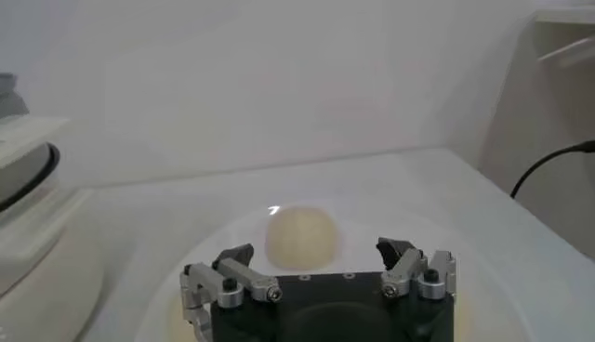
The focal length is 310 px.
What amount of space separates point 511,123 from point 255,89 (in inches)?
19.99

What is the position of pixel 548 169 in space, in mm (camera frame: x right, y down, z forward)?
(493, -14, 602)

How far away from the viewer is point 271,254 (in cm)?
35.7

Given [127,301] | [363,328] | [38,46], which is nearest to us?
[363,328]

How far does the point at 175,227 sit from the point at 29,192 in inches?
8.60

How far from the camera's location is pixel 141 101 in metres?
0.51

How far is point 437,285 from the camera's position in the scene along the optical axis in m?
0.14

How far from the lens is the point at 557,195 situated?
0.60m

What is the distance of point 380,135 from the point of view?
1.929 feet

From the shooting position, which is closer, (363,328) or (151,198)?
(363,328)

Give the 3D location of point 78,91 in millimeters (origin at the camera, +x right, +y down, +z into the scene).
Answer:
(-356, -137, 487)

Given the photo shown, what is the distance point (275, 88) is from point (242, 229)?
0.26 metres

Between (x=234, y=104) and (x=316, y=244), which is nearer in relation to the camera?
(x=316, y=244)

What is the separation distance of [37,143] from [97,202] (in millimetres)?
345

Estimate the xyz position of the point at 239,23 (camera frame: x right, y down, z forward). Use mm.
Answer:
(-93, -235, 468)

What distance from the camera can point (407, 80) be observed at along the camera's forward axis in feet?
1.77

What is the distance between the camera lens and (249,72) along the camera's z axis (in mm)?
505

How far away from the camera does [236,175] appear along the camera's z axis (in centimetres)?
57.3

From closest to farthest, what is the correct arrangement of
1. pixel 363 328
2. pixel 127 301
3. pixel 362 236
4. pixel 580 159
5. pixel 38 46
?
pixel 363 328 < pixel 127 301 < pixel 362 236 < pixel 38 46 < pixel 580 159

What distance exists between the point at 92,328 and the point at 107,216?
0.22 meters

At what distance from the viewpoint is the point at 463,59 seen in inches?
20.96

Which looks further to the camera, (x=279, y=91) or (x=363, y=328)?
(x=279, y=91)
